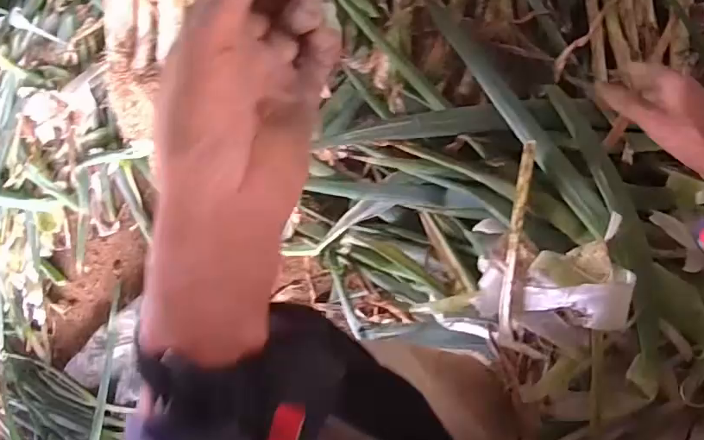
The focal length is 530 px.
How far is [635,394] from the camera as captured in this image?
437 mm

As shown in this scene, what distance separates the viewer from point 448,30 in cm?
62.9

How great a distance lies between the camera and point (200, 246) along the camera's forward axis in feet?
0.731

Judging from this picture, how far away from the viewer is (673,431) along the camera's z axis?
0.443 metres

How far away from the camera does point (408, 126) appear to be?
0.608 m

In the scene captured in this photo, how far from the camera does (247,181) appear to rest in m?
0.226

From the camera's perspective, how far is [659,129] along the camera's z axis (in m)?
0.395

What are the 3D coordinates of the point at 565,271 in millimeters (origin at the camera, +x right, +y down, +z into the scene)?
(206, 50, 485)

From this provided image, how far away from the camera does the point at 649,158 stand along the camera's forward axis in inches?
21.32

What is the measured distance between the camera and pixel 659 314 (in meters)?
0.446

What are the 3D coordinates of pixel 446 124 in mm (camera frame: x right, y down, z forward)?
(109, -111, 605)
